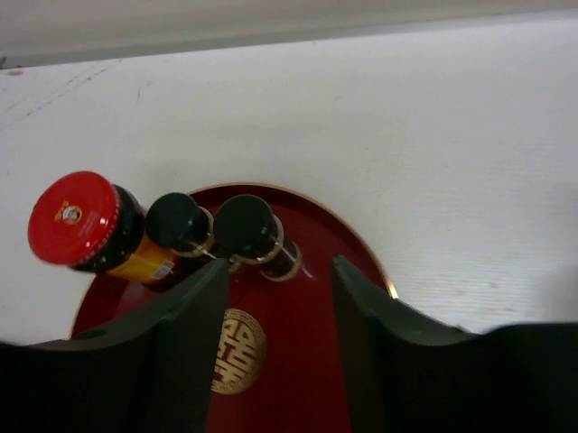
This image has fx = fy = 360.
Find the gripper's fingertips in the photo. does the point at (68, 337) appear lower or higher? In the photo, the point at (68, 337) appears lower than the gripper's fingertips.
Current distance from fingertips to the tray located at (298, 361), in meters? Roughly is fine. That's about 0.18 meters.
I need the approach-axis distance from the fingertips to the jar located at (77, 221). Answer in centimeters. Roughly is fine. Close to 6 centimeters.
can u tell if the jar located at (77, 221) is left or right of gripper Easy: left.
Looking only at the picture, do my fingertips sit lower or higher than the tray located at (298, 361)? The fingertips are higher in the picture.
